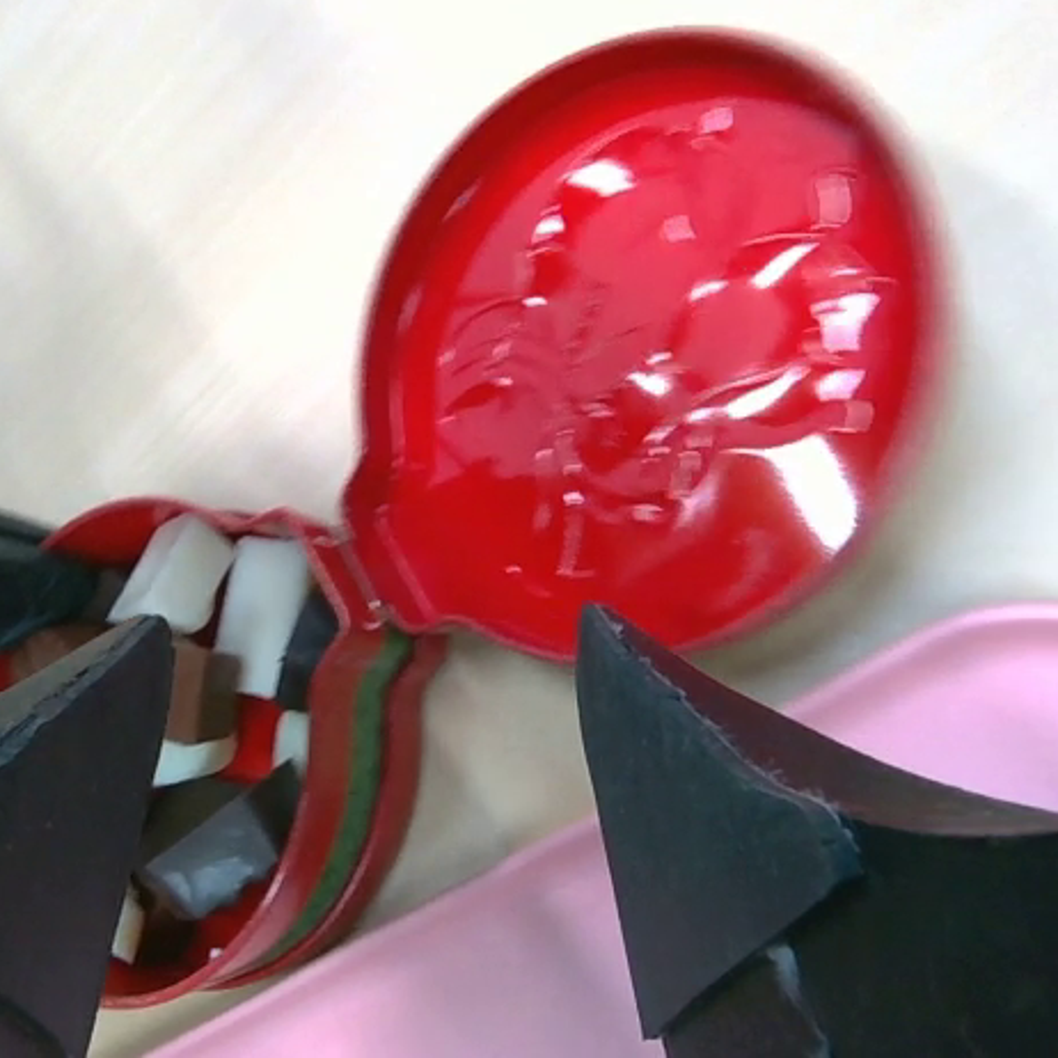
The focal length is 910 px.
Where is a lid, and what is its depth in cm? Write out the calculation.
Pixel: (656, 303)
Opposite edges: (369, 308), (923, 382)
Apparent size = sqrt((923 - 369)**2 + (382 - 308)**2) = 559 px
True size ~ 10.5 cm
Distance = focal length * true size / apparent size = 910 * 10.5 / 559 = 17.1 cm
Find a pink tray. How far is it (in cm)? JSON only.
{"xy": [1001, 701], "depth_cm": 15.1}
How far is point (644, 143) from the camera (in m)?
0.17
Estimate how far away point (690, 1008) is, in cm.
9.0
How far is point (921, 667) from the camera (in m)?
0.16
